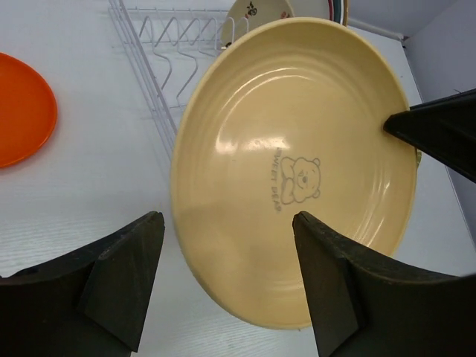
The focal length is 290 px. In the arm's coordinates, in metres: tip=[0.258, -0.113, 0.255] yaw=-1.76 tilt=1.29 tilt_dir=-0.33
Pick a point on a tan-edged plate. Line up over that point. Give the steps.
Tan-edged plate: pixel (281, 137)
Going straight down, the gripper lands at: (214, 223)
Error right in the image ~ 0.042 m
Error up in the image ~ 0.059 m
Image right, in the arm's axes = (cos(yaw), sin(yaw)) = (cos(-1.76), sin(-1.76)) = (-0.188, -0.982)
Image up, in the arm's axes = (-sin(yaw), cos(yaw)) = (0.982, -0.188)
Move = error right * image right + error up * image up = 0.042 * (-0.188, -0.982) + 0.059 * (0.982, -0.188) = (0.050, -0.052) m
Target = tip + move = (0.258, -0.113) + (0.050, -0.052) = (0.308, -0.165) m
Distance to move = sqrt(0.050**2 + (-0.052)**2) = 0.072 m
Lined up before the move (within 0.02 m)? 0.072 >= 0.02, so no
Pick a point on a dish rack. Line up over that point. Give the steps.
Dish rack: pixel (171, 44)
Going straight down, the gripper lands at: (214, 223)
Error right in the image ~ -0.004 m
Error up in the image ~ 0.339 m
Image right, in the arm's axes = (cos(yaw), sin(yaw)) = (cos(-1.76), sin(-1.76)) = (-0.188, -0.982)
Image up, in the arm's axes = (-sin(yaw), cos(yaw)) = (0.982, -0.188)
Move = error right * image right + error up * image up = -0.004 * (-0.188, -0.982) + 0.339 * (0.982, -0.188) = (0.334, -0.060) m
Target = tip + move = (0.258, -0.113) + (0.334, -0.060) = (0.592, -0.173) m
Distance to move = sqrt(0.334**2 + (-0.060)**2) = 0.339 m
Lined up before the move (within 0.02 m)? 0.339 >= 0.02, so no
